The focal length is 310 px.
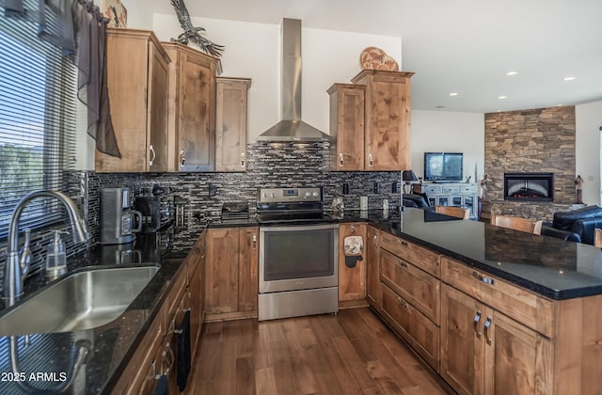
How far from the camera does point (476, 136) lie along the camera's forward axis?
8.75 metres

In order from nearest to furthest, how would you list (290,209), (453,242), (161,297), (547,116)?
(161,297)
(453,242)
(290,209)
(547,116)

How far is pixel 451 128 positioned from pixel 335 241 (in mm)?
7188

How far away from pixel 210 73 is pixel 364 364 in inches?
109

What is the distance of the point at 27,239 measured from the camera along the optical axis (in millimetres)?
1223

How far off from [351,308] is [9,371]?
2.77m

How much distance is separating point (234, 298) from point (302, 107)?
2.17m

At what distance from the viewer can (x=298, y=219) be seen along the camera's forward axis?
2980mm

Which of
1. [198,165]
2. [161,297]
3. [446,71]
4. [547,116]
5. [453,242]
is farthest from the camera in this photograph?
[547,116]

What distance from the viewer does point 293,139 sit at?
3266 millimetres

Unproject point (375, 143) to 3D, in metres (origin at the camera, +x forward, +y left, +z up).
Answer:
(3.36, -0.81, 0.58)

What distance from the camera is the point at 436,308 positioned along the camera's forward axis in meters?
1.97

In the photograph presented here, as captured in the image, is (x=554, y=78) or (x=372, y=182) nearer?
(x=372, y=182)

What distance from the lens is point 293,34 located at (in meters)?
3.38

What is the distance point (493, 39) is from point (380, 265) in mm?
3221

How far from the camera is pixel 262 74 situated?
3492 mm

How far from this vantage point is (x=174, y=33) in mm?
3266

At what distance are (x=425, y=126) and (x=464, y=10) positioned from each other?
5.67m

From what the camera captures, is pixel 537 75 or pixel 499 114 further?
pixel 499 114

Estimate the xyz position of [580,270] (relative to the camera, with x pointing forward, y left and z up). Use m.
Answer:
(1.40, -1.26, -0.33)

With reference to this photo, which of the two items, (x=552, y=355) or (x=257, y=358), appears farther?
(x=257, y=358)

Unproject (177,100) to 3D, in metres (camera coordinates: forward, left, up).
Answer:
(2.58, 1.02, 0.81)

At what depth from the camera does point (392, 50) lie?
3803 millimetres
